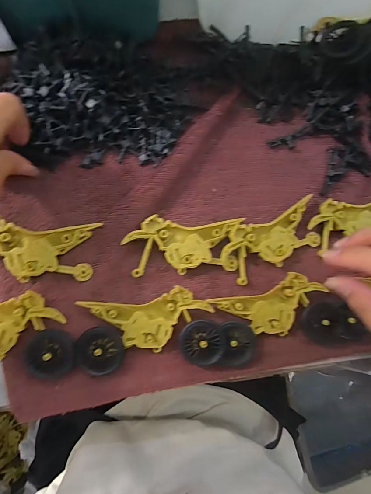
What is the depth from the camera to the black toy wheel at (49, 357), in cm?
20.7
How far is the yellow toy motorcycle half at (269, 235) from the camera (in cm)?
24.8
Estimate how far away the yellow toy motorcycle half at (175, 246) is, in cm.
23.5
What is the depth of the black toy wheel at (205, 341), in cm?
22.2
